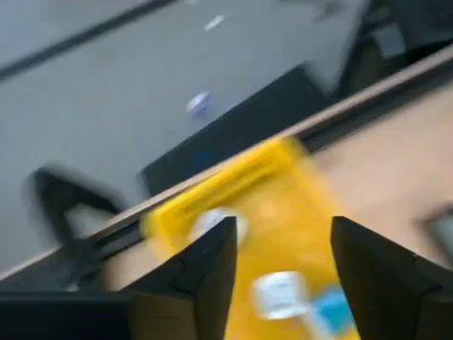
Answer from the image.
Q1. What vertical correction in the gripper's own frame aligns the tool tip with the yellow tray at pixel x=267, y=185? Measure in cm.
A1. down by 4.1 centimeters

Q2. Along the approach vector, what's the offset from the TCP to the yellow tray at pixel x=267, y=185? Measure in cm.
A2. 14.0 centimeters

